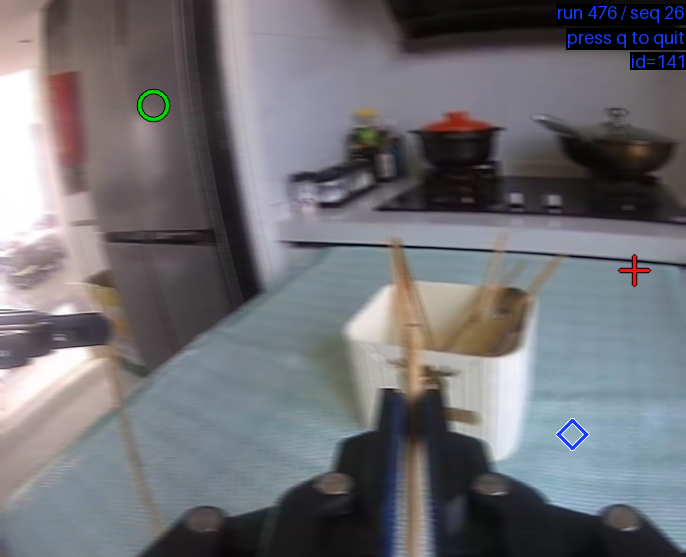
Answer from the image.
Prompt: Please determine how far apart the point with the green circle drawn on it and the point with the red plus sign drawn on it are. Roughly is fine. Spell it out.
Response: One hundred twenty-nine centimetres

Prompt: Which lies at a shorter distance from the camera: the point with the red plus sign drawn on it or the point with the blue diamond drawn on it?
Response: The point with the blue diamond drawn on it

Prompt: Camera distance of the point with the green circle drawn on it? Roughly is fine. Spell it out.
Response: One hundred ten centimetres

